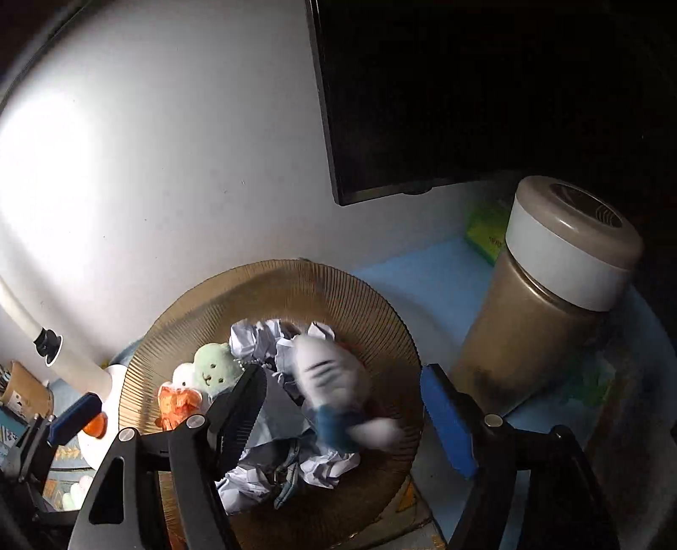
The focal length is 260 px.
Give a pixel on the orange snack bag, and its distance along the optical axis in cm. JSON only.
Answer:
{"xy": [178, 402], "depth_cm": 16.2}

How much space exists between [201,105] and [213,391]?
23.4 cm

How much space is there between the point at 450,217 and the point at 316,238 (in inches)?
7.75

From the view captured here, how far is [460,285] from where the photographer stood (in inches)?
12.22

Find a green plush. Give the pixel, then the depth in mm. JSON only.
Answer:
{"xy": [214, 369], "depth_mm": 179}

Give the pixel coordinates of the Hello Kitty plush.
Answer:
[329,380]

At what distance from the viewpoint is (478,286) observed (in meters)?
0.305

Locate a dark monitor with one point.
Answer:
(466, 83)

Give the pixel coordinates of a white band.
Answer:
(557, 264)

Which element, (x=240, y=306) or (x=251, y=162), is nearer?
(x=251, y=162)

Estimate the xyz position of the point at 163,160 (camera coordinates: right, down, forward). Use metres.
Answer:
(-0.159, -0.124, 0.167)

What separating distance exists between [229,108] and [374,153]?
14.2 cm

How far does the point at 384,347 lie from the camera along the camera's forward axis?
0.203 meters

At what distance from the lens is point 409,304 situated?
0.982 feet

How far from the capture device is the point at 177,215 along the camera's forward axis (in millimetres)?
208

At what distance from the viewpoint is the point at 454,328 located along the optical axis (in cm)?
27.0

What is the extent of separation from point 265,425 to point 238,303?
0.169m

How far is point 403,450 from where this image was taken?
139 millimetres

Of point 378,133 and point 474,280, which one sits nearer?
point 378,133

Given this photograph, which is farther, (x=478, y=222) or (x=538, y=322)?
(x=478, y=222)

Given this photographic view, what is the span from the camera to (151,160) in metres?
0.161

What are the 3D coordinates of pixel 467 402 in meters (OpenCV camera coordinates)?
(0.044, 0.036, 0.080)

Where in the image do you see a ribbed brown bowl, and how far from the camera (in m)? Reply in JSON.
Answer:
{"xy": [372, 303], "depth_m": 0.219}
